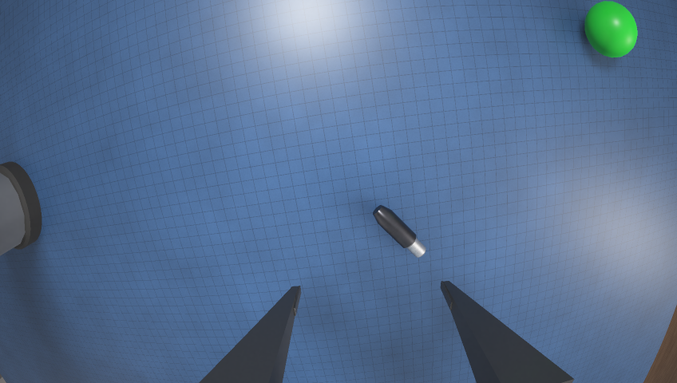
**Question:** Would the tool's pointing direction hit within 2.8 cm of the spot at (x=346, y=296)?
Options: No | Yes
**Answer:** No

**Question:** Quick one: depth of the plug?
Options: 38.8 cm | 22.0 cm
**Answer:** 22.0 cm

**Question:** Relative move from jaws to the ball?
Options: 16.5 cm right, 16.0 cm up, 3.0 cm forward | 16.5 cm left, 16.0 cm down, 3.0 cm forward | 16.5 cm right, 16.0 cm down, 3.0 cm forward | 16.5 cm left, 16.0 cm up, 3.0 cm forward
**Answer:** 16.5 cm right, 16.0 cm up, 3.0 cm forward

**Question:** My fingers vs the plug: how far apart, left to right?
Options: 2.1 cm right | 2.1 cm left
**Answer:** 2.1 cm right

